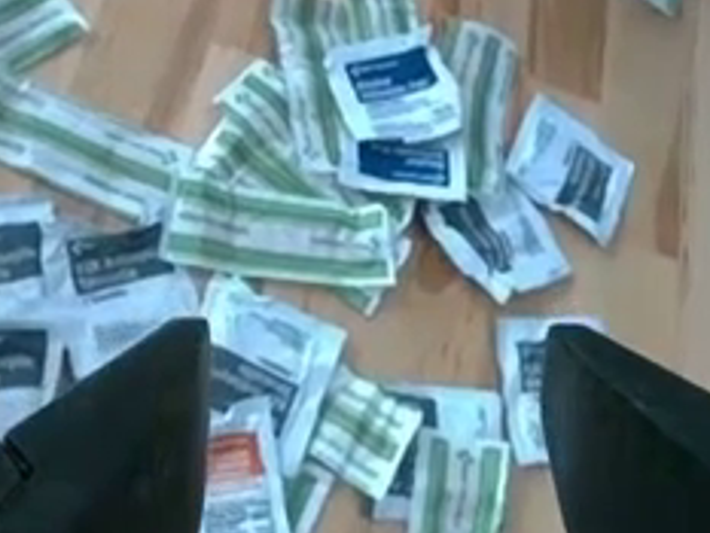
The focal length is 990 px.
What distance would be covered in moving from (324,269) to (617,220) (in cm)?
13.8

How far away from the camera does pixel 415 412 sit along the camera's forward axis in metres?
0.35

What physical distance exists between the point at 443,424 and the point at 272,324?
7.2 cm

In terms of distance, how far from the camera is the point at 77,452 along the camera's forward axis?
7.4 cm

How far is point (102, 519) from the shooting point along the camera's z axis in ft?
0.21

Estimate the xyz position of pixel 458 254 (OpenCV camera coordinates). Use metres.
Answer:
(0.039, -0.005, 0.385)

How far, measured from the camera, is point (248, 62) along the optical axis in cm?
38.5

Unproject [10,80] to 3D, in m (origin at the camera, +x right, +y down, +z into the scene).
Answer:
(-0.123, -0.066, 0.342)

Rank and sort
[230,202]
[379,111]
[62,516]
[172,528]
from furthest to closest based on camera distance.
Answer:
[379,111] > [230,202] > [172,528] > [62,516]

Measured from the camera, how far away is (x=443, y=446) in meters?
0.36

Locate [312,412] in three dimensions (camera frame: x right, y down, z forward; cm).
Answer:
(-1.5, 5.0, 34.2)

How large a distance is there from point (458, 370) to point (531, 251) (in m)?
0.06

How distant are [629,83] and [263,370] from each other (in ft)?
0.76

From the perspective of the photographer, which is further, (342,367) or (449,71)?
(449,71)

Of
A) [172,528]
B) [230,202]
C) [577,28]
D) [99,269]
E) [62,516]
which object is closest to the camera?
[62,516]

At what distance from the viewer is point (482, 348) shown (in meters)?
0.38

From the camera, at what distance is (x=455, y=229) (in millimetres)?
389

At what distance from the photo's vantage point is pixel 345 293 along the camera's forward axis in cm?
36.5

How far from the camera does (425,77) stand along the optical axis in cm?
40.0

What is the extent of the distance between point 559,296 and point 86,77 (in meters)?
0.20

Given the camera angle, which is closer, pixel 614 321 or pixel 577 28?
pixel 614 321

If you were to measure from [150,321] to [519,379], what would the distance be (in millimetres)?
141

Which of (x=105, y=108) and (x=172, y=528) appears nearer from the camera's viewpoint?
(x=172, y=528)
